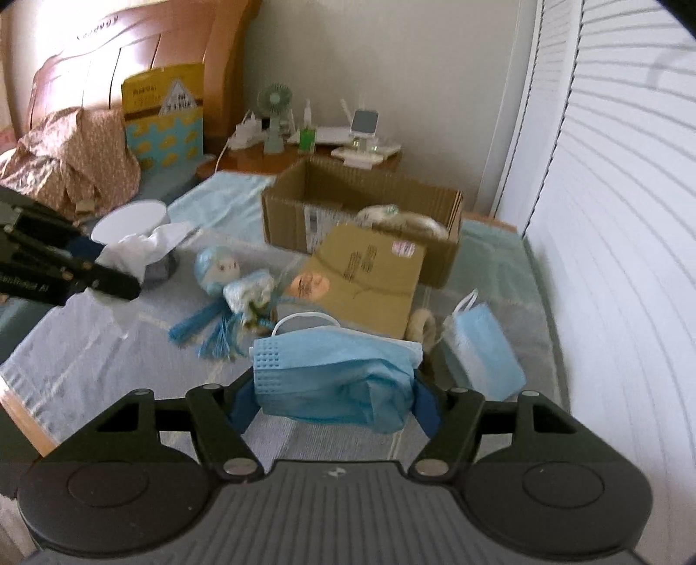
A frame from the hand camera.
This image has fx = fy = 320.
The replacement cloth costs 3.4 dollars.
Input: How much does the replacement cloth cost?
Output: 3.4 dollars
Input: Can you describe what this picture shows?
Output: A gripper holds a blue face mask over a cloth-covered surface with cardboard boxes and small items, while another gripper at the left holds something white and a wooden headboard stands behind.
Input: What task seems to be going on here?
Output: Robot grippers seem to be picking up and sorting items on a cloth-covered surface.
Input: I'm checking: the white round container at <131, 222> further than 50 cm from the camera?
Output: no
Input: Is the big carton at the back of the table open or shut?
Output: It is open at the top.
